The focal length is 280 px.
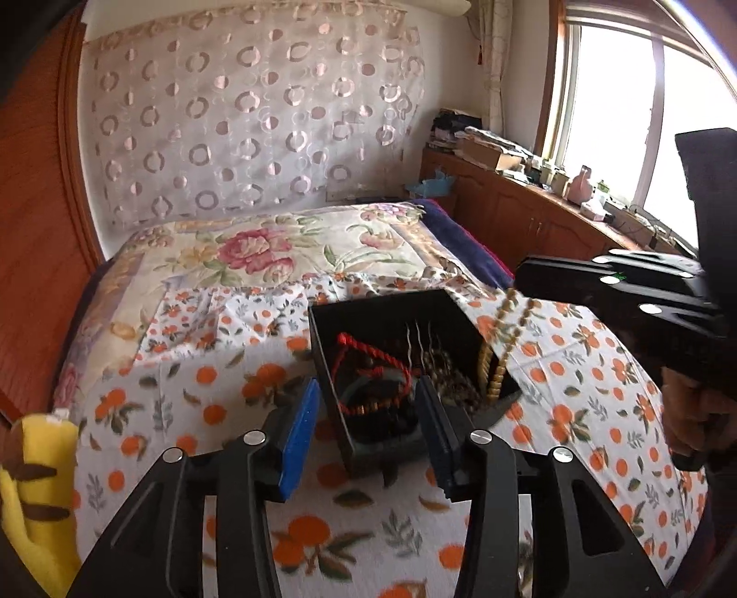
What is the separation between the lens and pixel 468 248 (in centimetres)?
105.2

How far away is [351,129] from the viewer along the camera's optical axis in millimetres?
1620

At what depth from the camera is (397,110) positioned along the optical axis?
63.13 inches

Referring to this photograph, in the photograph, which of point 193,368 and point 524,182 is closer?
point 193,368

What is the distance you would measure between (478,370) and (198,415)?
0.768 ft

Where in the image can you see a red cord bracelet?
(372,363)

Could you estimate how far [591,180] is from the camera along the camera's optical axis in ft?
3.472

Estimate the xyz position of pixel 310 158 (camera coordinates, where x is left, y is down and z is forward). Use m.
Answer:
(0.389, -1.039, 1.668)

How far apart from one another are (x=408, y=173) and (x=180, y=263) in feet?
5.717

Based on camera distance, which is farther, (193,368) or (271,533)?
(193,368)

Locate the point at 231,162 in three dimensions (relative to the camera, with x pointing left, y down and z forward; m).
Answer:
(0.870, -0.958, 1.466)

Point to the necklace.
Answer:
(502, 340)

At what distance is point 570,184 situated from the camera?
45.70 inches

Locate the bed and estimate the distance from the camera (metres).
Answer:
(184,368), 0.225 metres

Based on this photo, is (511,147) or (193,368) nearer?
(193,368)

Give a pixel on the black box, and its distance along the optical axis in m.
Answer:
(361, 313), 0.240 m

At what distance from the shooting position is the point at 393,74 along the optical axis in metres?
1.411

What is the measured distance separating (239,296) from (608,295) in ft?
2.559

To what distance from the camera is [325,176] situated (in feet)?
5.893

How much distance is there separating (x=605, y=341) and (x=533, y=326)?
14.3 centimetres

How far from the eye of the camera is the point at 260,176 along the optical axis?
161.7cm
